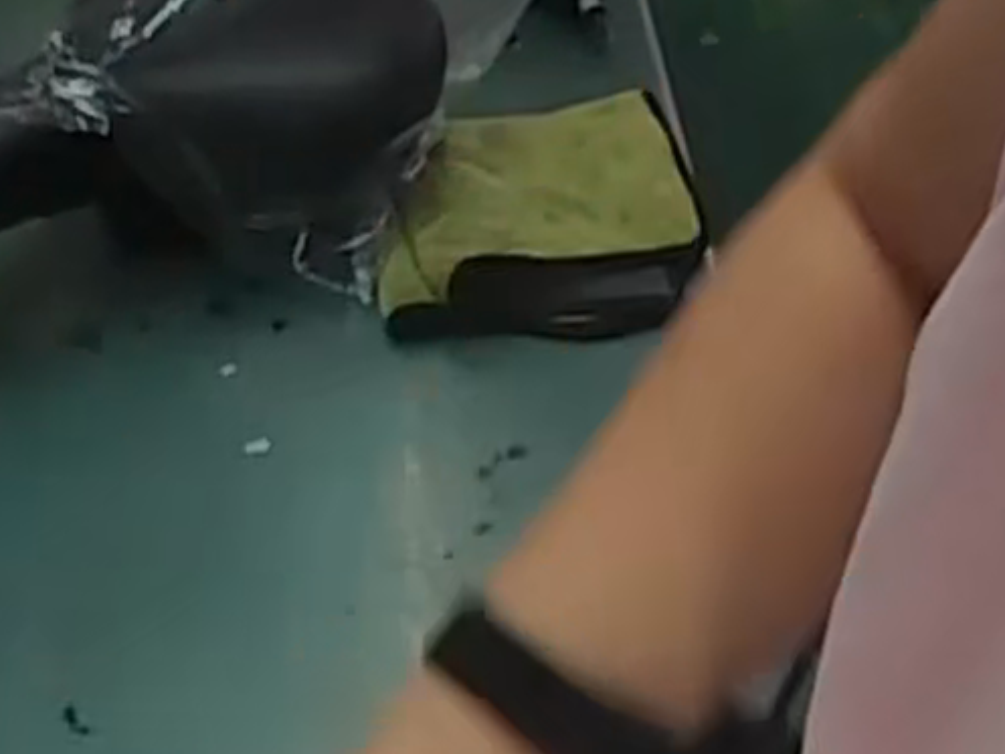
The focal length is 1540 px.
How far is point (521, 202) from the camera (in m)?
0.748
